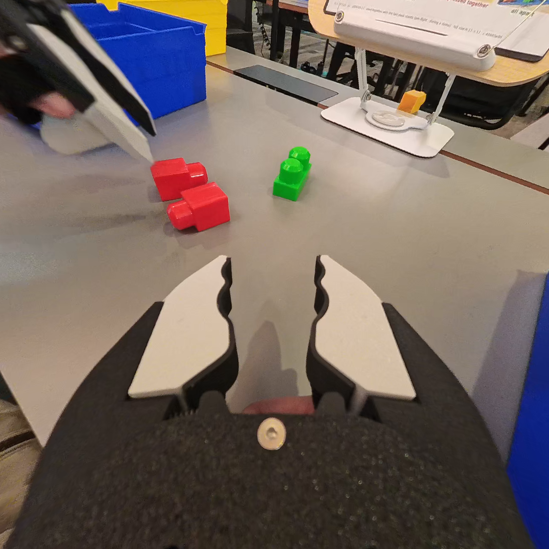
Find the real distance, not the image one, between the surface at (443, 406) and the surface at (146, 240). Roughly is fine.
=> The distance is about 26 centimetres.
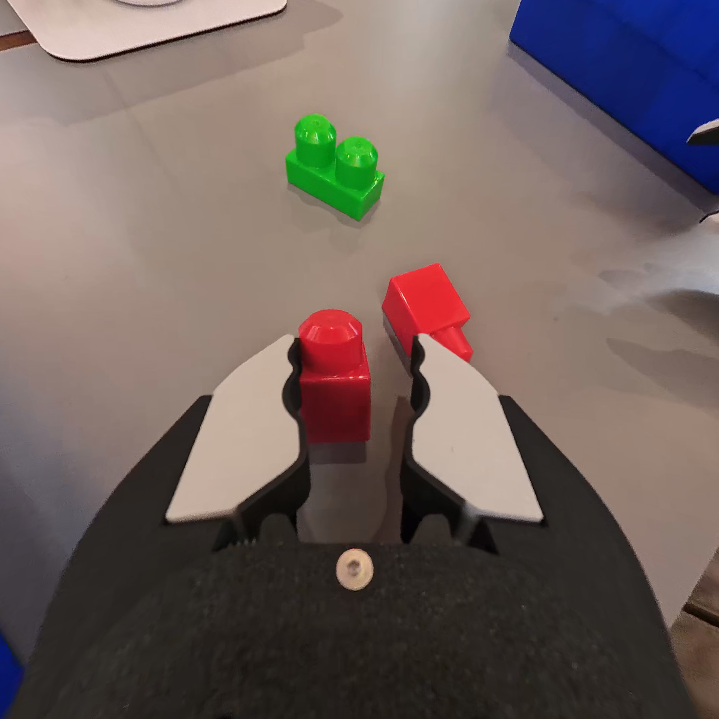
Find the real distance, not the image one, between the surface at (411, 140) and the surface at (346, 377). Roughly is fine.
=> The distance is about 23 centimetres.
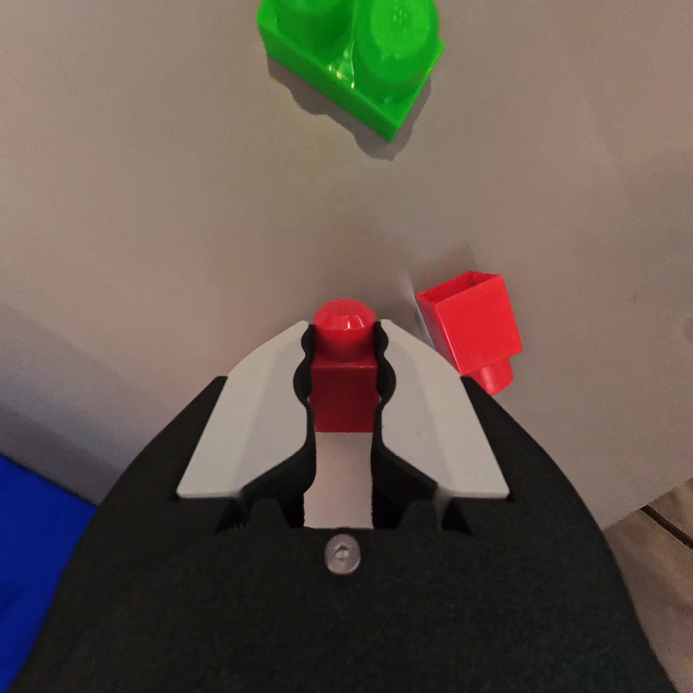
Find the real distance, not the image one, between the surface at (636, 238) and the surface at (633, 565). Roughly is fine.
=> The distance is about 26 centimetres.
